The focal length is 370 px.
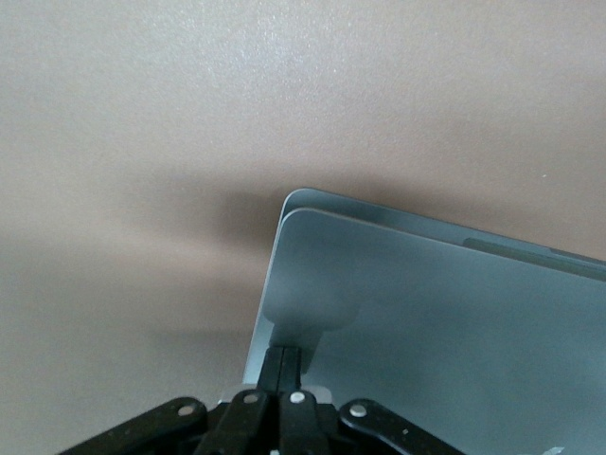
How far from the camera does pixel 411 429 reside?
10.1 centimetres

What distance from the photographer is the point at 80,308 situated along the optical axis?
179 millimetres

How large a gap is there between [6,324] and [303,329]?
148 millimetres

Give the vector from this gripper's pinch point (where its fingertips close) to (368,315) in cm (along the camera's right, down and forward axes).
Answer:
(3.9, -2.4, 0.4)

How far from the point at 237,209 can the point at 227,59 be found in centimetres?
6.3

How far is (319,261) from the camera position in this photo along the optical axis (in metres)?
0.160

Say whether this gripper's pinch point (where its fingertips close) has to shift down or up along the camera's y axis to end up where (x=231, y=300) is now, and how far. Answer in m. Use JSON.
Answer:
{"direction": "up", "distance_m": 0.028}

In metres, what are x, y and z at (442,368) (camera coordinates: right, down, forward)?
(0.066, 0.066, 0.177)

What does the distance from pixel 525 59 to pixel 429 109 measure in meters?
0.044

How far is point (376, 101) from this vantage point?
0.511 feet

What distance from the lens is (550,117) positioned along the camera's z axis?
0.521 feet

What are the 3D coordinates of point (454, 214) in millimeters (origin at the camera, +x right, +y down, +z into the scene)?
(69, -8, 170)

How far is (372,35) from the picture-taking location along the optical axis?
0.149 metres

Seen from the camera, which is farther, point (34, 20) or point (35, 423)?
point (35, 423)

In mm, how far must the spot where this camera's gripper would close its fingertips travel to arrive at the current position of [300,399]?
50

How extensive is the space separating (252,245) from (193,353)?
6.6 centimetres

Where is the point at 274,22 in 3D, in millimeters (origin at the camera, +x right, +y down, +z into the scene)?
(-13, -84, 147)

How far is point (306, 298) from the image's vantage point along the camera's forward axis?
6.54 inches

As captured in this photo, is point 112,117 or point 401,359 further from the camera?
point 401,359

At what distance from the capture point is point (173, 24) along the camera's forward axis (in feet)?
0.479

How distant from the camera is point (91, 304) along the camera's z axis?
0.585 feet

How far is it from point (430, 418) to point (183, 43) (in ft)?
0.688

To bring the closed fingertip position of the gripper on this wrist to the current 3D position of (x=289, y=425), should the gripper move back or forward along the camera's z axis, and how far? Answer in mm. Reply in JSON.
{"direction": "back", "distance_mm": 65}

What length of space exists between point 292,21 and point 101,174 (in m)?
0.105

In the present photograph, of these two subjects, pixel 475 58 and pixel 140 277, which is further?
pixel 140 277
